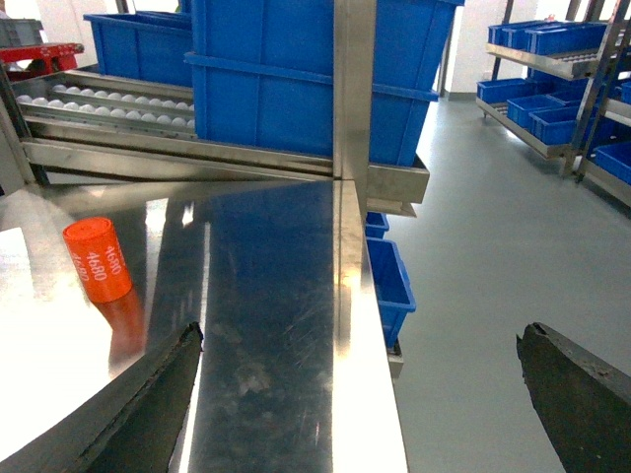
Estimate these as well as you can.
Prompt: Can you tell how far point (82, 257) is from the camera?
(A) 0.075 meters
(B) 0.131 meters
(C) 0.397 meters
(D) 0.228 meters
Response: (C)

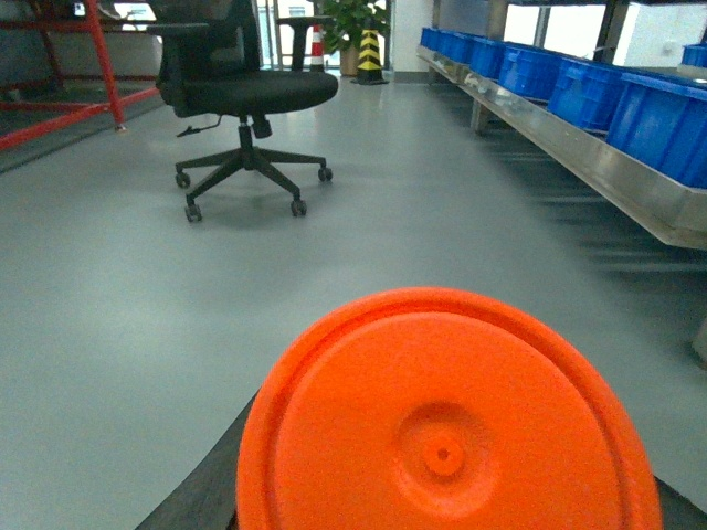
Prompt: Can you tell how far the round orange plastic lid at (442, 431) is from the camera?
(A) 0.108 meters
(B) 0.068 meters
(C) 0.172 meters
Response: (B)

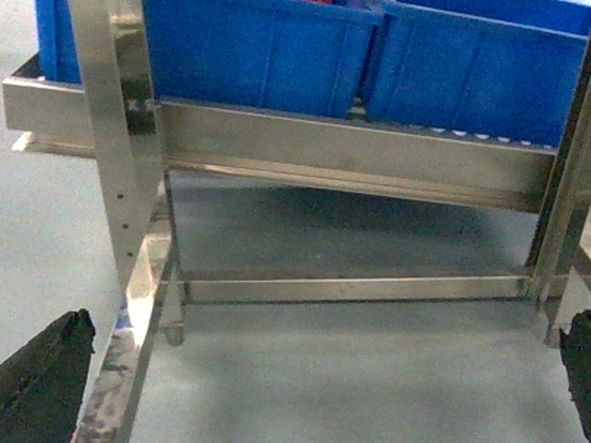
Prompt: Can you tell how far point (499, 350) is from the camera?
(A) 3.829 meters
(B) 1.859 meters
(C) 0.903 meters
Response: (C)

